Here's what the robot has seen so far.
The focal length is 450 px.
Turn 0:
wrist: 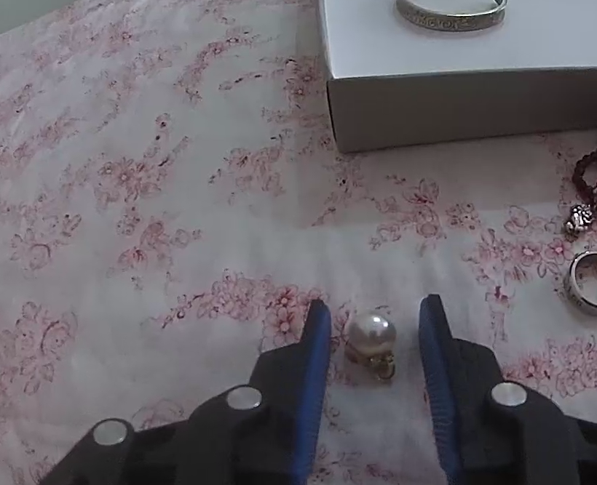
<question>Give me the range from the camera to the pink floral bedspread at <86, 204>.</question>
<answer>roughly 181 mm</answer>
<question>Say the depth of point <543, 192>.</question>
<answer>roughly 143 mm</answer>
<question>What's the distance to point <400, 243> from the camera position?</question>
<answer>roughly 143 mm</answer>
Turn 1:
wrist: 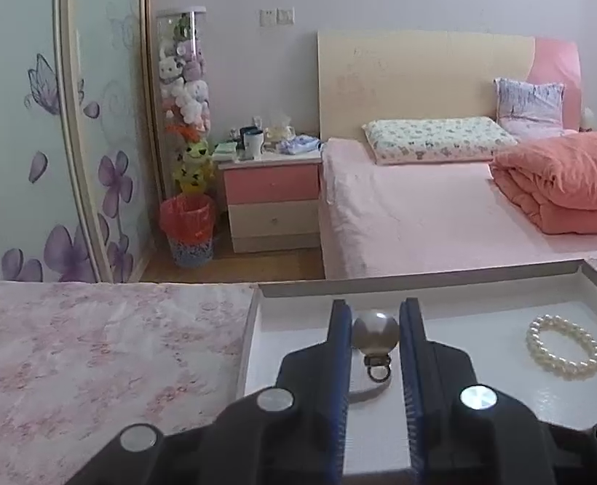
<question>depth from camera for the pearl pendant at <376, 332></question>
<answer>roughly 119 mm</answer>
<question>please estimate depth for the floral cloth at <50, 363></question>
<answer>roughly 351 mm</answer>
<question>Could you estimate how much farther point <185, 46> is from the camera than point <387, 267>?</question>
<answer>roughly 801 mm</answer>
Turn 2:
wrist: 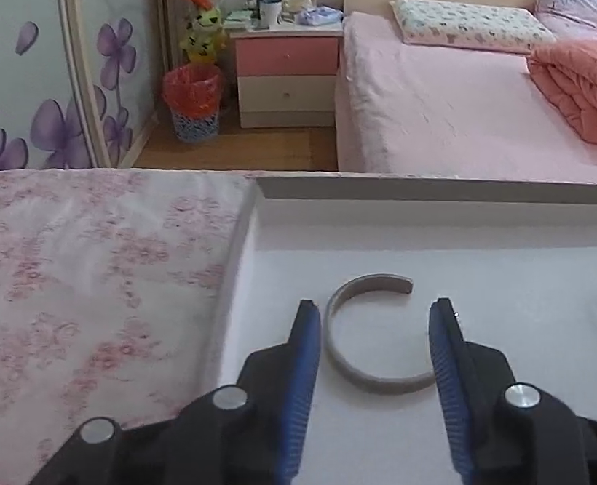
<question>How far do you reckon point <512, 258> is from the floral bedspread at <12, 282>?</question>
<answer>roughly 307 mm</answer>
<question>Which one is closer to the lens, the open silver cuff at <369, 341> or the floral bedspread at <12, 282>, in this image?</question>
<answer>the open silver cuff</answer>
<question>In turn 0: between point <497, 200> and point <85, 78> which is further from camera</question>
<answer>point <85, 78></answer>
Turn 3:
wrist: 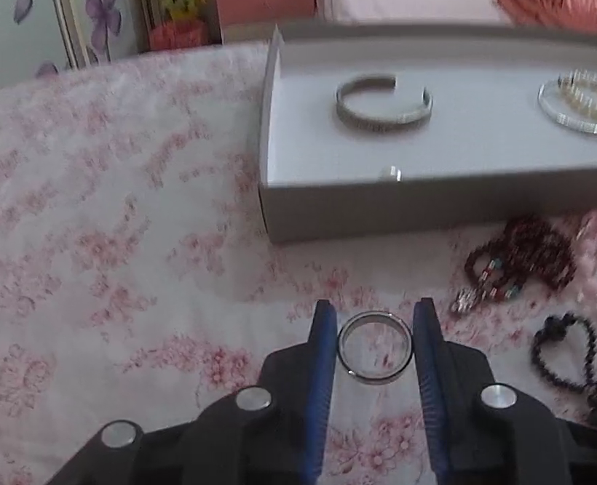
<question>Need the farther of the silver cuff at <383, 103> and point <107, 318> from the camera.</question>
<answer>the silver cuff at <383, 103></answer>
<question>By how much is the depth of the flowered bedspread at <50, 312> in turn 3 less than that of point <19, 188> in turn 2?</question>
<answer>127 mm</answer>
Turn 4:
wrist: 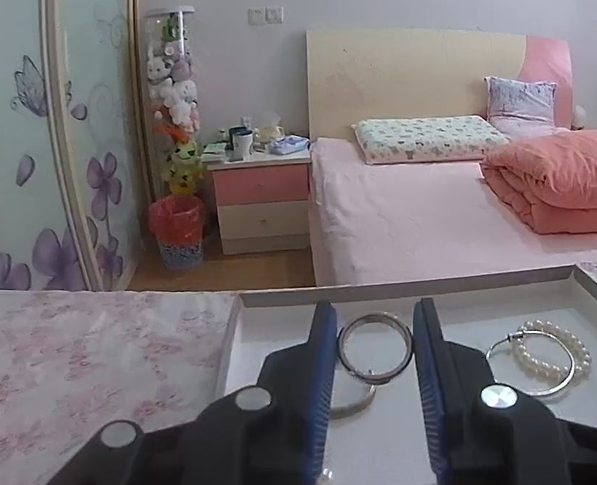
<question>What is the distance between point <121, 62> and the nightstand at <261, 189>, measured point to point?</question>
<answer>roughly 919 mm</answer>
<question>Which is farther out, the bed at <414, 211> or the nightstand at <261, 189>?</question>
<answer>the nightstand</answer>
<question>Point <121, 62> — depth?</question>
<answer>roughly 1885 mm</answer>
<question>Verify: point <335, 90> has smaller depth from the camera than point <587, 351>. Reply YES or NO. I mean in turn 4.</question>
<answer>NO</answer>
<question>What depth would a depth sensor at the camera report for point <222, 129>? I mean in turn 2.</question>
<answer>roughly 1964 mm</answer>
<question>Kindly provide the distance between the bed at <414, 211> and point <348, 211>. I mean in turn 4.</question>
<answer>roughly 209 mm</answer>
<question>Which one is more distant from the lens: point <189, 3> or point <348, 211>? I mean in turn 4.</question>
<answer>point <189, 3></answer>
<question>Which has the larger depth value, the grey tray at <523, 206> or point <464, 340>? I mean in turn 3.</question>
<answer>the grey tray at <523, 206></answer>
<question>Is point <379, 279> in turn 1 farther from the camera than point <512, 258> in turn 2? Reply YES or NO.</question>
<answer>YES</answer>
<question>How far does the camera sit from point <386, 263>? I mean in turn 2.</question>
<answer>roughly 244 mm</answer>
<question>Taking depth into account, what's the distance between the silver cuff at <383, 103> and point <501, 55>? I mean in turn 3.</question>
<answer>roughly 139 mm</answer>
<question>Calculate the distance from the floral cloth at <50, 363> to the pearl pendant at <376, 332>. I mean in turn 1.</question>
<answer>roughly 351 mm</answer>
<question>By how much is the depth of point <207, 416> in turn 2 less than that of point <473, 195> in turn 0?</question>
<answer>72 mm</answer>
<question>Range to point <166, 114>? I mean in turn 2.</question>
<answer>roughly 2031 mm</answer>
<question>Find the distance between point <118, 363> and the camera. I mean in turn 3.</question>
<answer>roughly 174 mm</answer>
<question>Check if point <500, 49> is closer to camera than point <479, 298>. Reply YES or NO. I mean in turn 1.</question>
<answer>NO</answer>
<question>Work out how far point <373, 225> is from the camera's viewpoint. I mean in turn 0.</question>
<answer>roughly 149 mm</answer>
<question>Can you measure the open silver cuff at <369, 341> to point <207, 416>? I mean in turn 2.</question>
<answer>roughly 139 mm</answer>
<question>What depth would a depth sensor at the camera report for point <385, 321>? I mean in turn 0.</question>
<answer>roughly 121 mm</answer>
